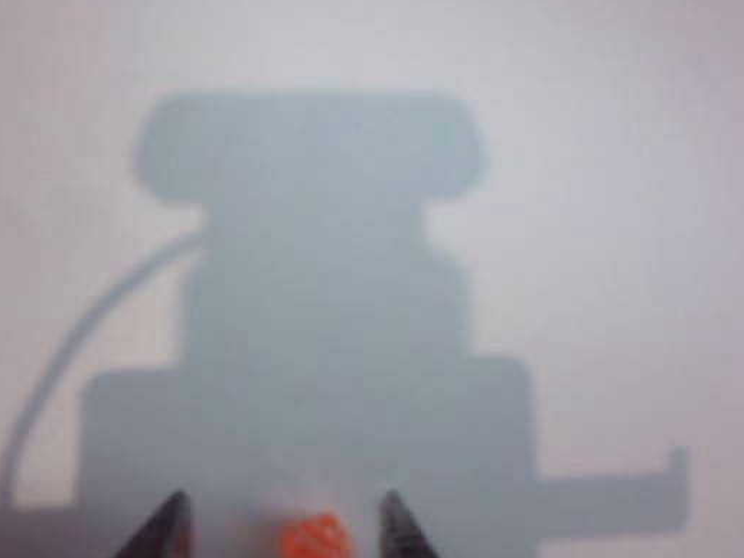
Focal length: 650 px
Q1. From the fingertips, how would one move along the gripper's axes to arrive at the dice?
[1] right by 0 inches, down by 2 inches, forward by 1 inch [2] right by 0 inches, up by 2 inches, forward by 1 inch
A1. 1

